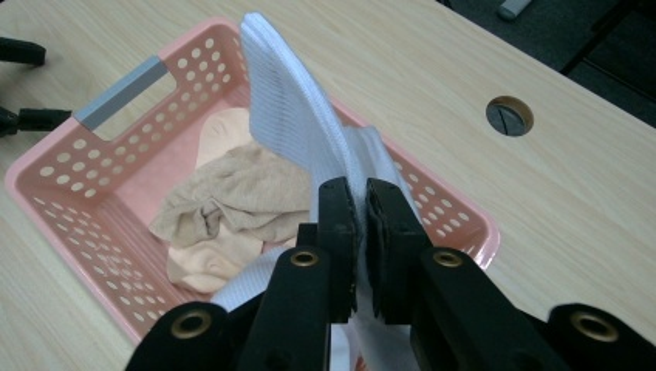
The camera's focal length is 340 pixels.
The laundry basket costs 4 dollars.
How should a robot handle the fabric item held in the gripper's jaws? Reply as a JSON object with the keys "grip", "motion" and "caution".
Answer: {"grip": "pinch the fabric firmly between both jaws", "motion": "lift it slowly straight up until it clears the rim", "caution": "avoid snagging it on the container or dragging other items along"}
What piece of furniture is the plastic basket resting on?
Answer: A light wood-grain table
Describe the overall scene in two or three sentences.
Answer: A black two-jaw gripper is holding a pale, ribbed piece of fabric over a pink plastic basket with round holes in its sides. Beige and cream fabric items lie inside the basket, which sits on a light wood-grain table. A round cable hole is visible in the tabletop, and dark flooring shows in the upper right corner.
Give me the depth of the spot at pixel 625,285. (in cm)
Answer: About 29.2 cm from the camera.
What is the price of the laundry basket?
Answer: 4 dollars
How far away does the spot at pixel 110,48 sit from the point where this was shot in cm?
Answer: Somewhere near 38.8 cm.
